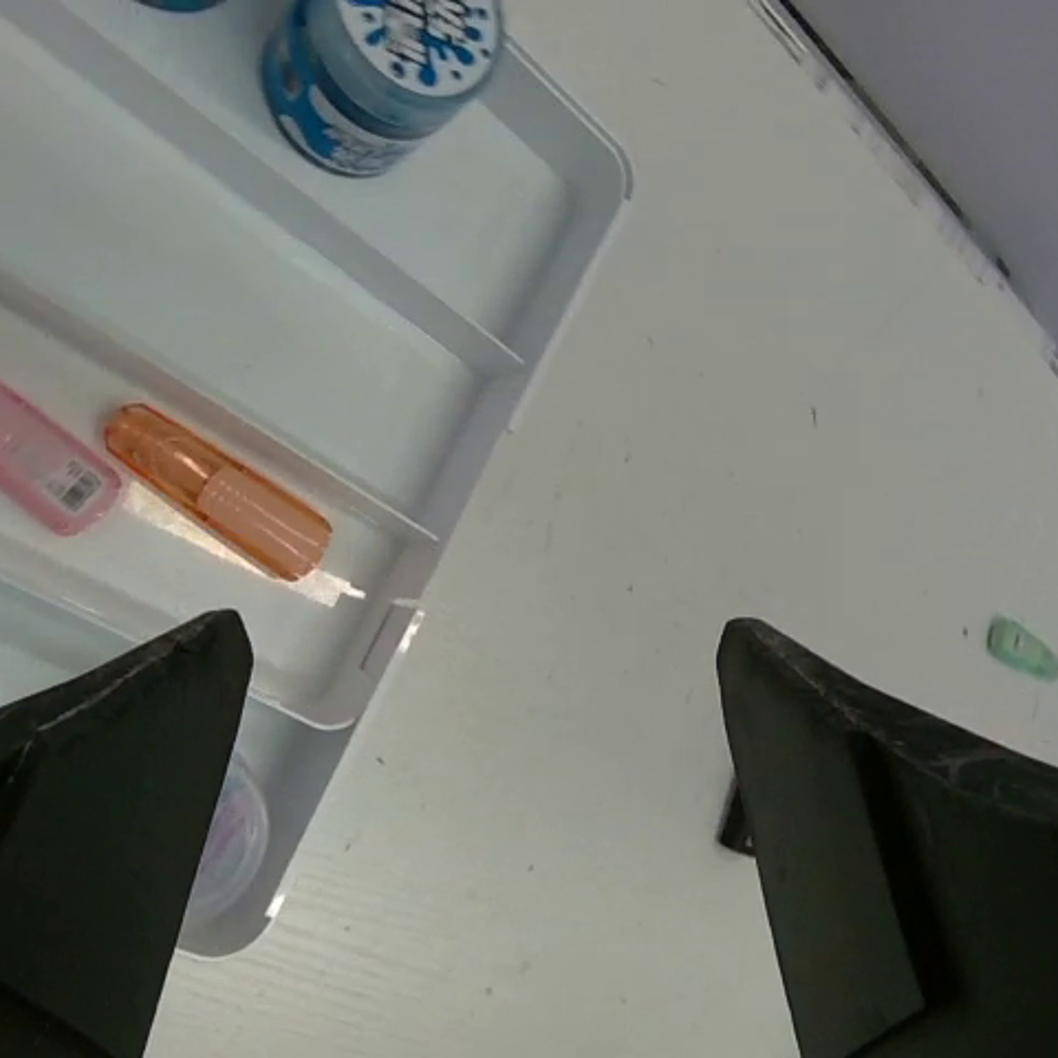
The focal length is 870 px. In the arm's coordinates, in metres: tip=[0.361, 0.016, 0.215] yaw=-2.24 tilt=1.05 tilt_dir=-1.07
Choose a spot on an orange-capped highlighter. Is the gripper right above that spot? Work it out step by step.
Orange-capped highlighter: pixel (250, 512)
Going straight down, the gripper lands at: (193, 602)
Error right in the picture ≈ 0.014 m
Error up in the picture ≈ 0.033 m
Picture right, in the arm's axes = (cos(yaw), sin(yaw)) = (cos(-2.24), sin(-2.24)) = (-0.620, -0.784)
Picture up, in the arm's axes = (-sin(yaw), cos(yaw)) = (0.784, -0.620)
Move = error right × picture right + error up × picture up = 0.014 × (-0.620, -0.784) + 0.033 × (0.784, -0.620) = (0.017, -0.031) m
Goal = tip + move = (0.361, 0.016) + (0.017, -0.031) = (0.378, -0.015) m
Length of the move = √(0.017² + (-0.031)²) = 0.035 m
Lined up (within 0.02 m)? 0.035 ≥ 0.02, so no
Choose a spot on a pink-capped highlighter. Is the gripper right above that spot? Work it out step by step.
Pink-capped highlighter: pixel (25, 452)
Going straight down, the gripper lands at: (193, 602)
Error right in the picture ≈ -0.056 m
Error up in the picture ≈ 0.049 m
Picture right, in the arm's axes = (cos(yaw), sin(yaw)) = (cos(-2.24), sin(-2.24)) = (-0.620, -0.784)
Picture up, in the arm's axes = (-sin(yaw), cos(yaw)) = (0.784, -0.620)
Move = error right × picture right + error up × picture up = -0.056 × (-0.620, -0.784) + 0.049 × (0.784, -0.620) = (0.073, 0.014) m
Goal = tip + move = (0.361, 0.016) + (0.073, 0.014) = (0.434, 0.030) m
Length of the move = √(0.073² + 0.014²) = 0.074 m
Lined up (within 0.02 m)? 0.074 ≥ 0.02, so no
